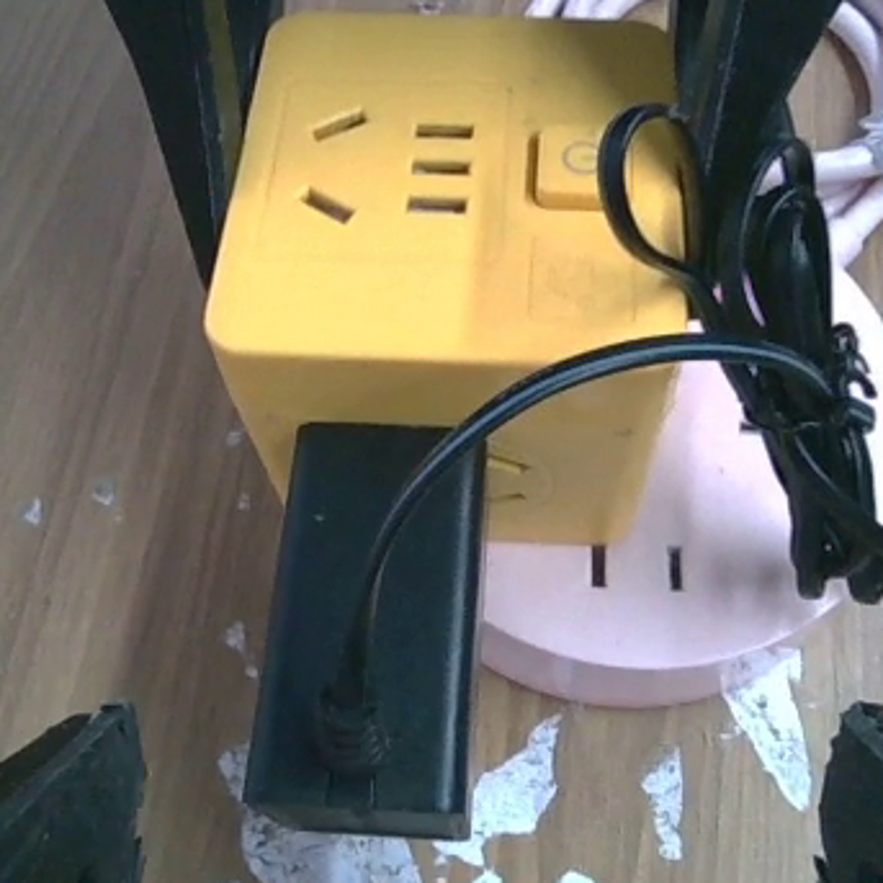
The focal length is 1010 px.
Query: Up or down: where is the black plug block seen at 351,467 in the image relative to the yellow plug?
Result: down
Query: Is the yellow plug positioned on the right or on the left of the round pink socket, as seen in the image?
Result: left
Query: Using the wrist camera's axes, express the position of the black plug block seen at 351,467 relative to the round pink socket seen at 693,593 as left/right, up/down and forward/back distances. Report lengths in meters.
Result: left: 0.052 metres, up: 0.023 metres, back: 0.037 metres
